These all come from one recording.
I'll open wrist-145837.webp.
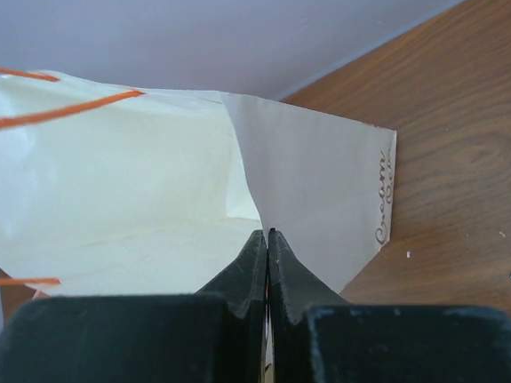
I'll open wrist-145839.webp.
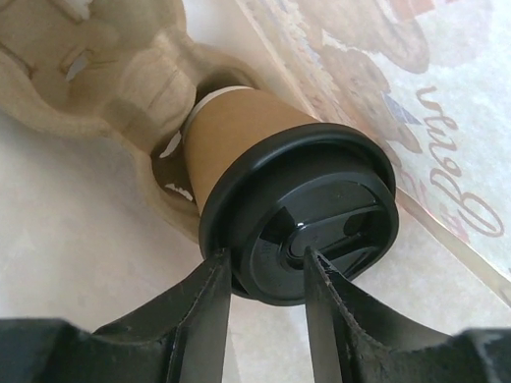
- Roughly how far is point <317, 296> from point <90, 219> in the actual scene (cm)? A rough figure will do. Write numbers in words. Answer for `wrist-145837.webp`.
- Twenty-nine centimetres.
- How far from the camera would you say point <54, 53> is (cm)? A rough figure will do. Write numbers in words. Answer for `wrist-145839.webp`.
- Twenty-one centimetres.
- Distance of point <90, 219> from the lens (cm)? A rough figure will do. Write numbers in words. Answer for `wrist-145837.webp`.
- Thirty-two centimetres.
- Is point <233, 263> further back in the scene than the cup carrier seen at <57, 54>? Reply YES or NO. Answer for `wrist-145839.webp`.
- NO.
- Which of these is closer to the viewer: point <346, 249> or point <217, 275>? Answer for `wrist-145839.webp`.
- Point <217, 275>.
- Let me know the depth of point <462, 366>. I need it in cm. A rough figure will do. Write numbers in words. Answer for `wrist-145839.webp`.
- Three centimetres.
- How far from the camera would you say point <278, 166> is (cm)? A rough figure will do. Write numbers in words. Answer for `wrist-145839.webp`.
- Fifteen centimetres.
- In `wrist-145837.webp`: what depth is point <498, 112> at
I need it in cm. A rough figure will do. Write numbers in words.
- Thirty-two centimetres.
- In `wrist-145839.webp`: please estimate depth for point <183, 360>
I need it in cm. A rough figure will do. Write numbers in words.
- Seven centimetres.
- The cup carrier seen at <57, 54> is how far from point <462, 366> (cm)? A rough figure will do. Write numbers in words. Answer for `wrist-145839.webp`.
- Twenty-four centimetres.
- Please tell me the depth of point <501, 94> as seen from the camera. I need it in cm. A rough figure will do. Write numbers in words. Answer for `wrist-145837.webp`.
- Thirty-two centimetres.
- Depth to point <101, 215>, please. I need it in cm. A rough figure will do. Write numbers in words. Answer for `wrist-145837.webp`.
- Thirty-two centimetres.
